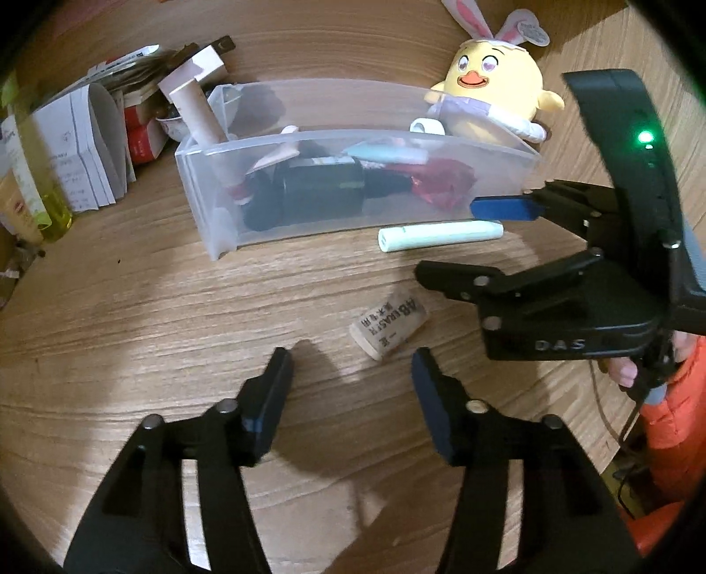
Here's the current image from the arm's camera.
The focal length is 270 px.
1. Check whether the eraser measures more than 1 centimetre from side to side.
Yes.
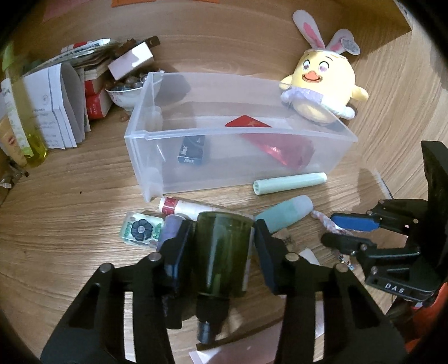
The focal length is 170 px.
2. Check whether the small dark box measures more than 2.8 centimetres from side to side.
No.
